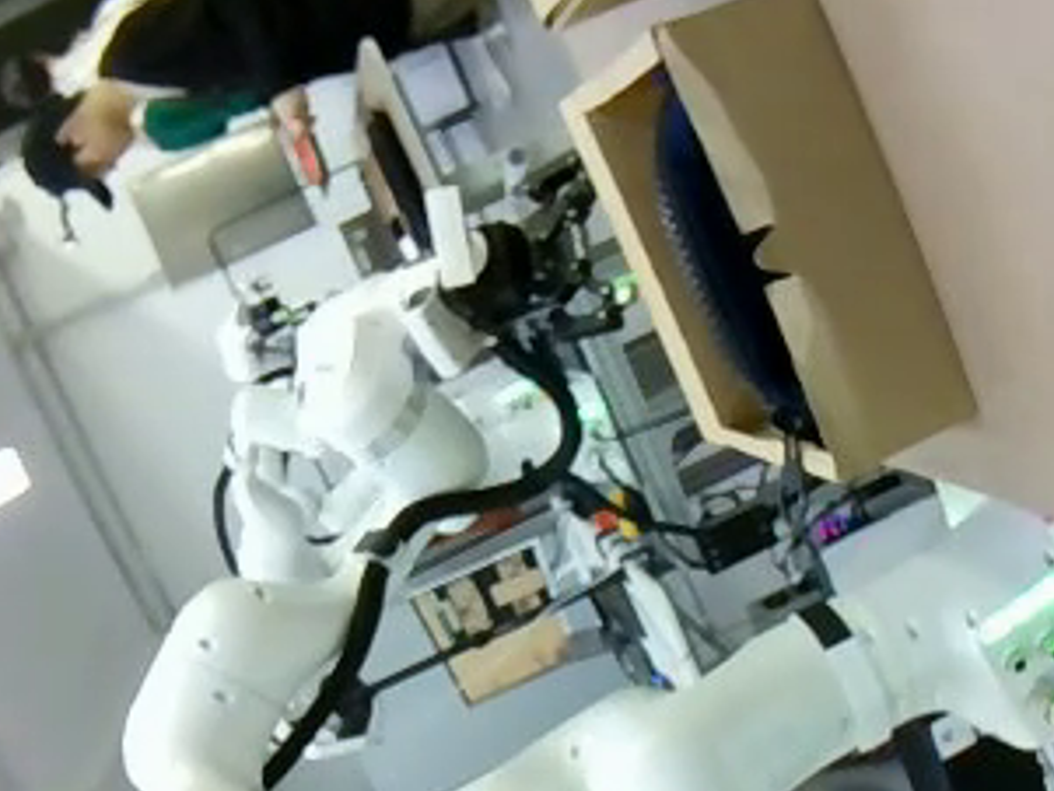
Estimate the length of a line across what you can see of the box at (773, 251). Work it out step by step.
True size ≈ 23.7 cm
Edge pixels: (676, 23), (867, 470)
Size in the image = sqrt((867 - 676)^2 + (470 - 23)^2) = 486 px
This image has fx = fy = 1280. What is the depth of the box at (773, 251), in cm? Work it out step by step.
Depth = focal length * true size / size in the image = 1280 * 23.7 / 486 = 62.4 cm
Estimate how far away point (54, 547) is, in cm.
484.1
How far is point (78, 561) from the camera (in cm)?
501.7
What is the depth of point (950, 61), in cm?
49.6
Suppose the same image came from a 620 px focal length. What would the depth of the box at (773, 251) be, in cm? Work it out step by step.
Depth = focal length * true size / size in the image = 620 * 23.7 / 486 = 30.2 cm
